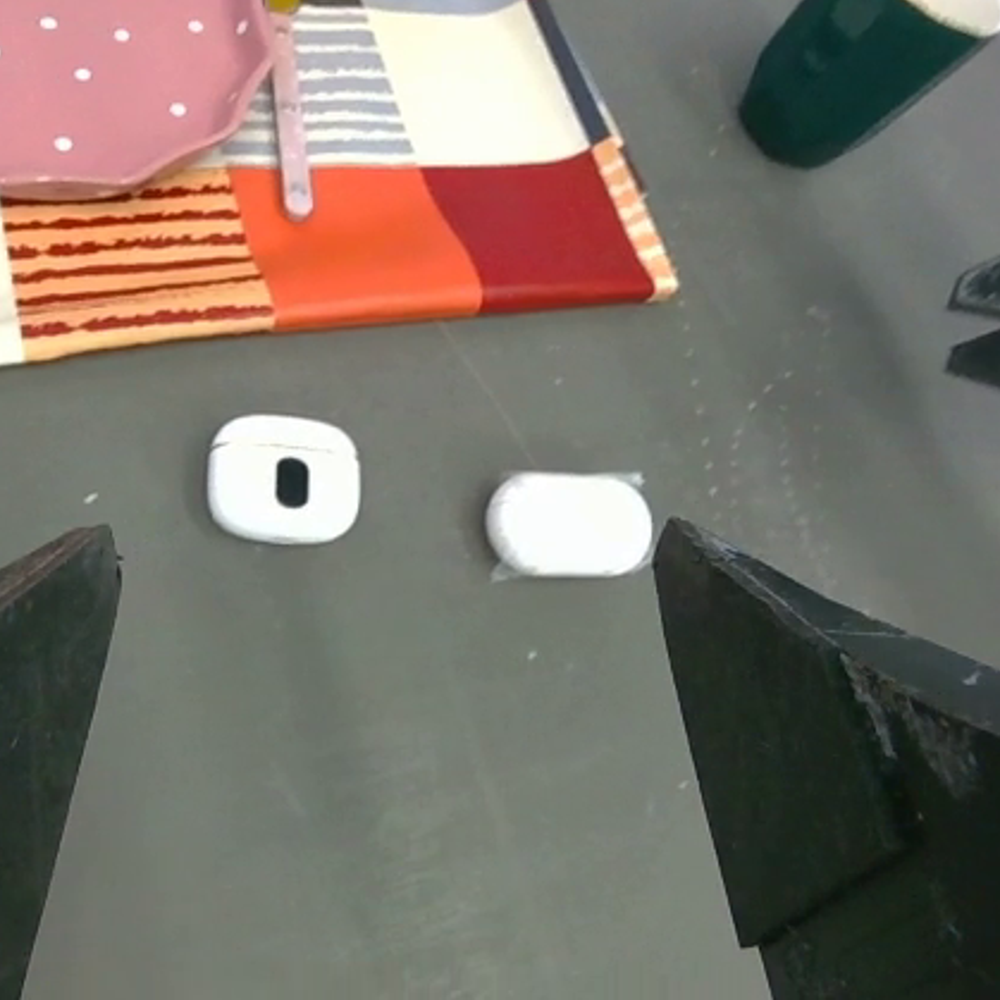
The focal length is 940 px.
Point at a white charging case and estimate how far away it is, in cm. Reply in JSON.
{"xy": [282, 473], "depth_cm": 32.1}
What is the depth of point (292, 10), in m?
0.446
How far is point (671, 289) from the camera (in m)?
0.434
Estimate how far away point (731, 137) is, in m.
0.520
